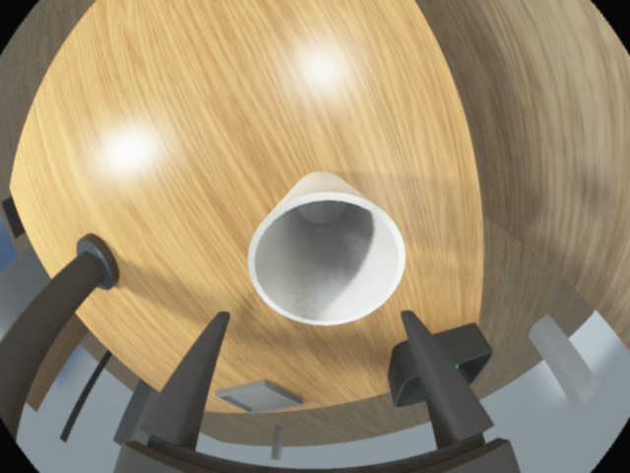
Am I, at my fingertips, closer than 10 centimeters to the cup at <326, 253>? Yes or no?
yes
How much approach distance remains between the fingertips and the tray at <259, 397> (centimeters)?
Close to 8.9 centimeters.
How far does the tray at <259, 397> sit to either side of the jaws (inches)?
Best guess: 4.5 inches to the left.
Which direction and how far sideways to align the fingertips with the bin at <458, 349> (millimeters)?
From here, 202 millimeters to the right.
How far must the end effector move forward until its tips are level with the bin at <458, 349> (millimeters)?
55 millimeters in the pointing direction.
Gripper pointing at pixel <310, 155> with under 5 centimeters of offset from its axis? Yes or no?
no
